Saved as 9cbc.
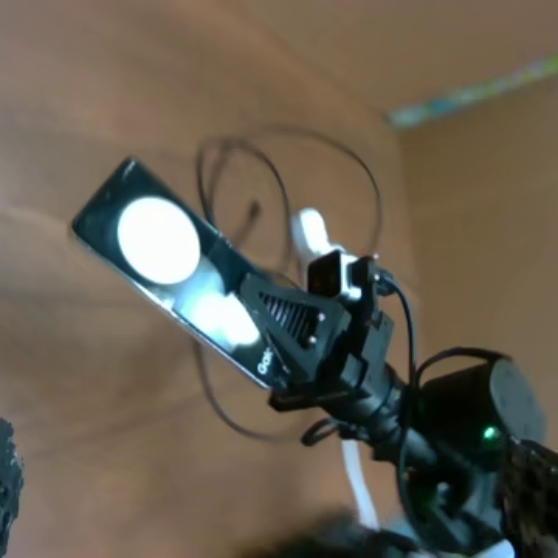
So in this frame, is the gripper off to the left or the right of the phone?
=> Right
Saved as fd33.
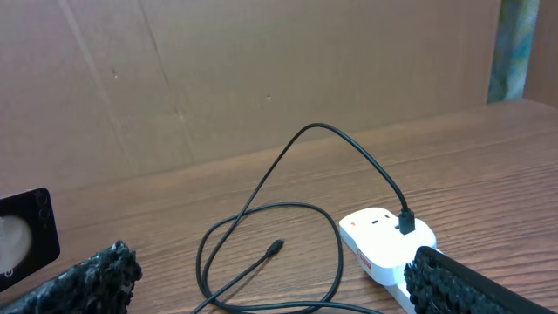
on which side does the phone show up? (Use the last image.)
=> Left
